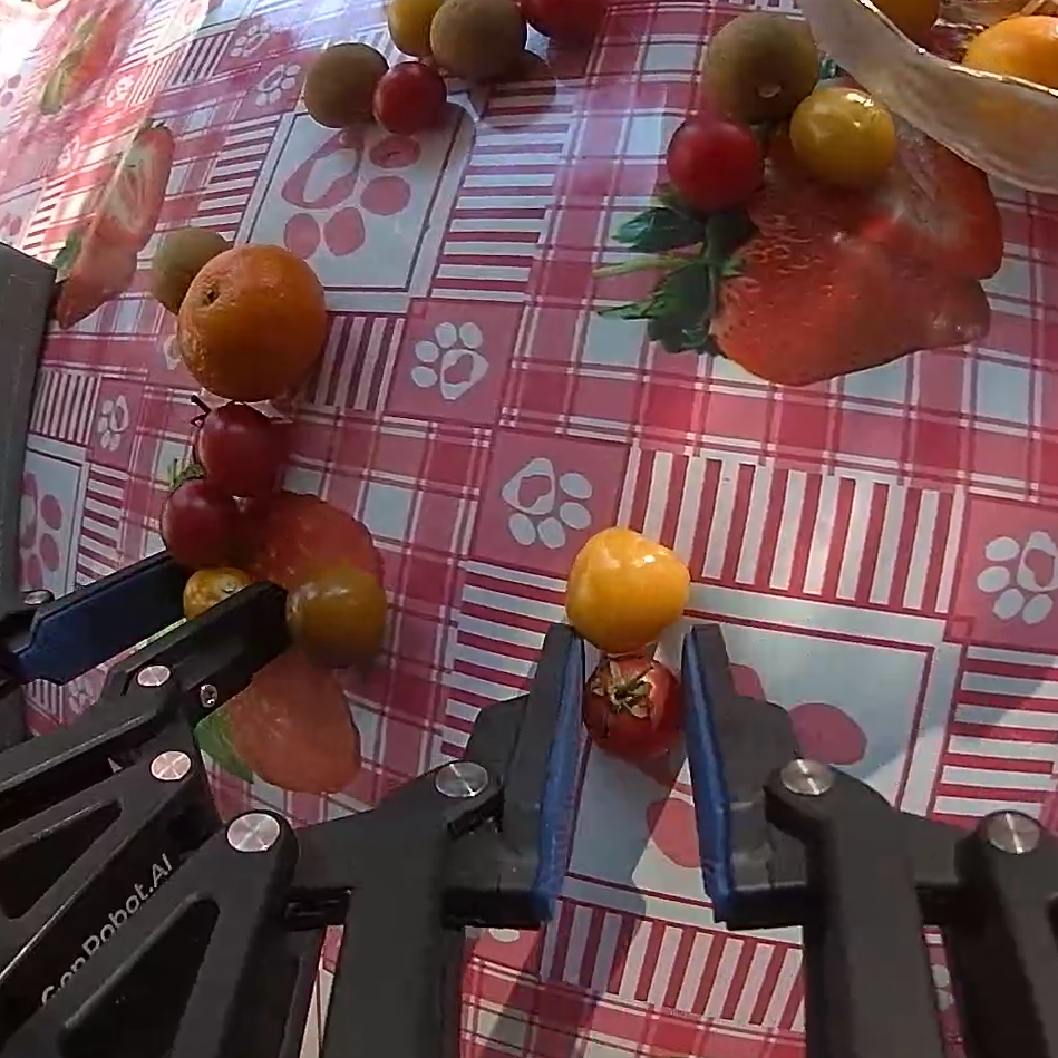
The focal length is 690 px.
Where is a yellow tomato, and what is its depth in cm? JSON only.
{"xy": [630, 588], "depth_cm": 11.6}
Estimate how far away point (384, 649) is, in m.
0.145
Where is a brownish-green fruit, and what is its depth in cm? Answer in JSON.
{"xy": [759, 69], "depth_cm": 12.4}
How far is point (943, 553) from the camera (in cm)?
12.3
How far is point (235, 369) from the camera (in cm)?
13.7
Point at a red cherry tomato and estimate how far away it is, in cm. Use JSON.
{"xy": [716, 159], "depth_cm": 12.6}
